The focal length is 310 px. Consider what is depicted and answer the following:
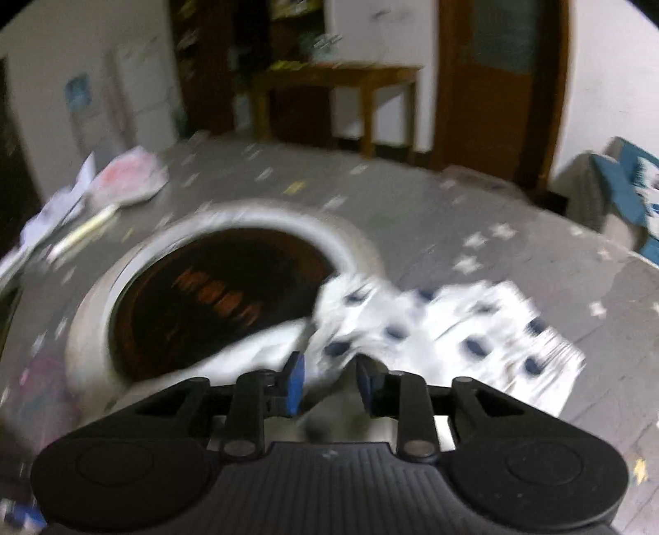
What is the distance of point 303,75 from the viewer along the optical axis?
1.304 m

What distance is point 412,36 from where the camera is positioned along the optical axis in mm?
1450

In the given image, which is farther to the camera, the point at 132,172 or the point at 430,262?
the point at 132,172

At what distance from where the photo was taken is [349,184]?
40.9cm

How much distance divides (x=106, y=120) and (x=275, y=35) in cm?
203.8

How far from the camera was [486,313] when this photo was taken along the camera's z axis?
0.220 m

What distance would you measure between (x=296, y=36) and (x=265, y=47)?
0.808 m

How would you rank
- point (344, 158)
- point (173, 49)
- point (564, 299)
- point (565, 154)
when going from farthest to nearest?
point (173, 49) > point (565, 154) > point (344, 158) > point (564, 299)

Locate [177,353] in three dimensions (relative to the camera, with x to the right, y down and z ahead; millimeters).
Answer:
(-123, 55, 221)

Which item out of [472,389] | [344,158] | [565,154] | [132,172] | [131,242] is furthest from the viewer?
[565,154]

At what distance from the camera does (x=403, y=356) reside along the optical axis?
6.36 inches

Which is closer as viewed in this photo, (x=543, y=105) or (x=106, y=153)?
(x=543, y=105)

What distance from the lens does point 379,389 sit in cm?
9.3

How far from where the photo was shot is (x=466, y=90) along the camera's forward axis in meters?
1.656

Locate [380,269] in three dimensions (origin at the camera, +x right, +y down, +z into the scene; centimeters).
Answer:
(4.7, -1.5, 27.9)

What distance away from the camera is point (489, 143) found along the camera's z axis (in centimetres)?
179.4

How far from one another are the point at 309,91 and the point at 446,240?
2.421m

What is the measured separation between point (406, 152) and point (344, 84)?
987 millimetres

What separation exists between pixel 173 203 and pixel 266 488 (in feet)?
1.509

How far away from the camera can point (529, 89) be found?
1.382m

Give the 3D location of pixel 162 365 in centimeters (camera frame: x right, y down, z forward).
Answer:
(-13.4, 6.4, 21.2)

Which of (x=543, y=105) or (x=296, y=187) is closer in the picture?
(x=296, y=187)

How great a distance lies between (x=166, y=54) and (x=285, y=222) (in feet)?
12.046
